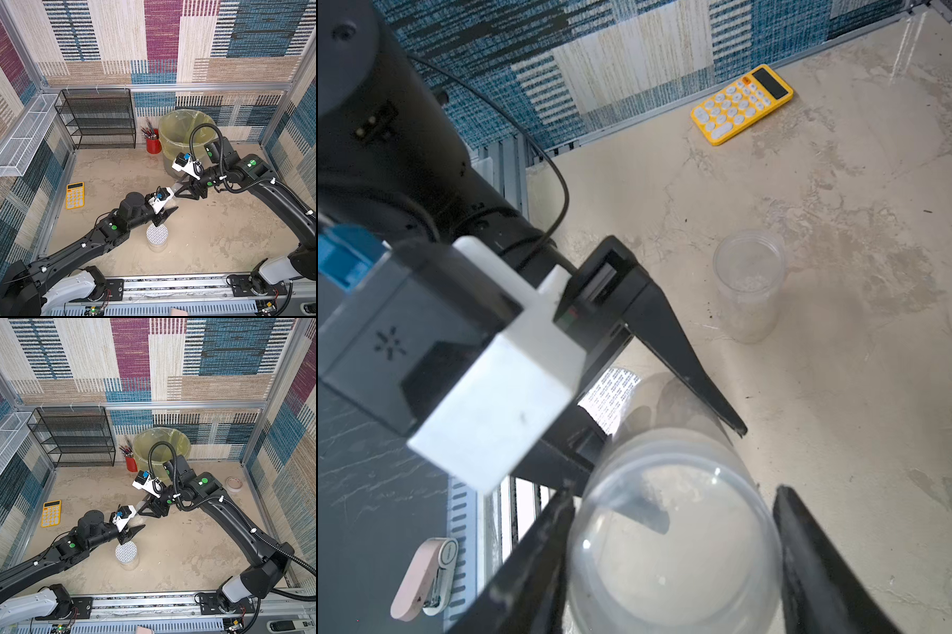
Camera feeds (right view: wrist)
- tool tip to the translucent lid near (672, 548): 0.011m
